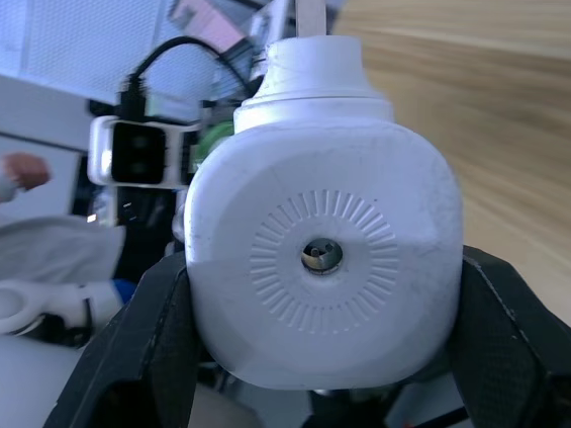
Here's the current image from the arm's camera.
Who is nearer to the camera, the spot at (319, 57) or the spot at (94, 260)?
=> spot at (319, 57)
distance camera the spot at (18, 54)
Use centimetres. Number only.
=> 111.4
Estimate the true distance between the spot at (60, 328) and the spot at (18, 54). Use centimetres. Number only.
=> 106.6
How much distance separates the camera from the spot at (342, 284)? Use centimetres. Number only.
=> 8.0
